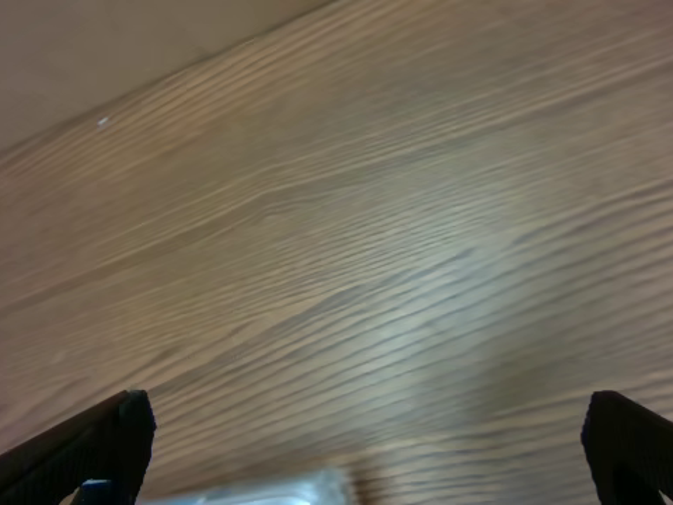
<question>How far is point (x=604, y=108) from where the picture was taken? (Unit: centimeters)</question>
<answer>about 33.3cm</answer>
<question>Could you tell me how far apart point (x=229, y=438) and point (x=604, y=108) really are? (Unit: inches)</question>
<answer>about 15.6in</answer>
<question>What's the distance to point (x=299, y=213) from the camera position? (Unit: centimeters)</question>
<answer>about 39.2cm</answer>
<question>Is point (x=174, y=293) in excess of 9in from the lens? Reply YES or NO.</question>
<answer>YES</answer>
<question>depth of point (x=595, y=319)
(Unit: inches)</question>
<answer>about 12.3in</answer>
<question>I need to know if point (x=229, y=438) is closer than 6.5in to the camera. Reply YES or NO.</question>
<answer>NO</answer>
